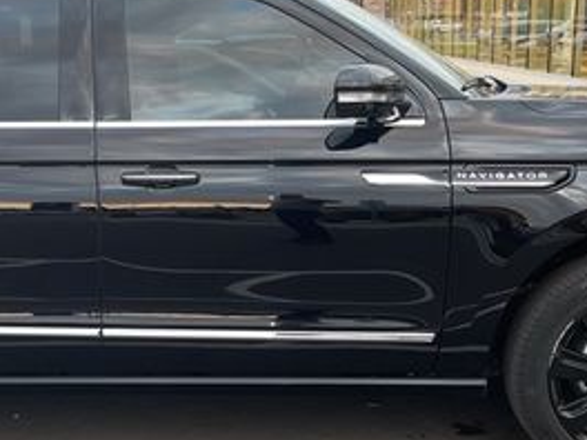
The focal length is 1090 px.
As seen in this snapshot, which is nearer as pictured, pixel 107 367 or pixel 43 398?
pixel 107 367

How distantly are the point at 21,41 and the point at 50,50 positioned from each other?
0.40 ft

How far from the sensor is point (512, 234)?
401cm

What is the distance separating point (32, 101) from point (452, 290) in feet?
5.61

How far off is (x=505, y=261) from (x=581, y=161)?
17.3 inches

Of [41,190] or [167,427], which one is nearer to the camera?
[41,190]

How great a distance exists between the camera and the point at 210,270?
402cm

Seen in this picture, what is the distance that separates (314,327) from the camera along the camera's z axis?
407 centimetres

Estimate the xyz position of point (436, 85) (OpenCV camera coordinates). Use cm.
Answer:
(52, -50, 412)

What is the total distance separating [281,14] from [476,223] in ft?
3.46

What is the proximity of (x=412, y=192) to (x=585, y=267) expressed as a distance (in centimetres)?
68

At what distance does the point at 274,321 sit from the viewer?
4.07 meters

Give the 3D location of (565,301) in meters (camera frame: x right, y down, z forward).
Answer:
(0.97, 0.29, 4.03)

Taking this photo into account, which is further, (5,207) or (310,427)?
(310,427)

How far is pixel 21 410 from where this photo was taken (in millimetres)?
4977

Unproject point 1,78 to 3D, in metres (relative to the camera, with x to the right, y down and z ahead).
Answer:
(-1.11, -0.54, 4.05)

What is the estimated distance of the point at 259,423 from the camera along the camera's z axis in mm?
4808

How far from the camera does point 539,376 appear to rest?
4094mm

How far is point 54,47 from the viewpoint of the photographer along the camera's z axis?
13.3 feet

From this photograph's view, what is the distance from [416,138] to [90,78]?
4.01 feet

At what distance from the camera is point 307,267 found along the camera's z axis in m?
4.02
